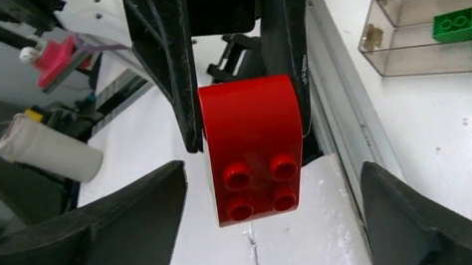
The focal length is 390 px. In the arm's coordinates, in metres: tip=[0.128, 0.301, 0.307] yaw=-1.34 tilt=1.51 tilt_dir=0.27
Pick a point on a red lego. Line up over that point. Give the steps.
Red lego: at (253, 132)
Going straight down, the gripper lands at: (272, 169)
Gap right in the image: about 0.012 m, after correcting for the viewing angle (in raw pixels, the point is left of the landing spot)
Gap up in the image: about -0.002 m
Image right, in the arm's axes = (cos(yaw), sin(yaw)) = (cos(-1.34), sin(-1.34)) = (0.229, -0.973)
Image up, in the arm's axes = (-sin(yaw), cos(yaw)) = (0.973, 0.229)
Move = gap right * image right + gap up * image up = 0.012 * (0.229, -0.973) + (-0.002) * (0.973, 0.229) = (0.001, -0.012) m
Goal = tip + move = (0.128, 0.301) + (0.001, -0.012) = (0.129, 0.289) m
Length of the move = sqrt(0.001^2 + (-0.012)^2) = 0.012 m
Lined up before the move (within 0.02 m)? 0.012 < 0.02, so yes
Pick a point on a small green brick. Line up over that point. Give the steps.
Small green brick: at (454, 27)
Going straight down, the gripper lands at: (272, 169)
Gap right in the image: about 0.061 m
Gap up in the image: about 0.290 m
Image right, in the arm's axes = (cos(yaw), sin(yaw)) = (cos(-1.34), sin(-1.34)) = (0.229, -0.973)
Image up, in the arm's axes = (-sin(yaw), cos(yaw)) = (0.973, 0.229)
Move = gap right * image right + gap up * image up = 0.061 * (0.229, -0.973) + 0.290 * (0.973, 0.229) = (0.296, 0.007) m
Goal = tip + move = (0.128, 0.301) + (0.296, 0.007) = (0.424, 0.308) m
Length of the move = sqrt(0.296^2 + 0.007^2) = 0.296 m
Lined up before the move (within 0.02 m)? 0.296 >= 0.02, so no
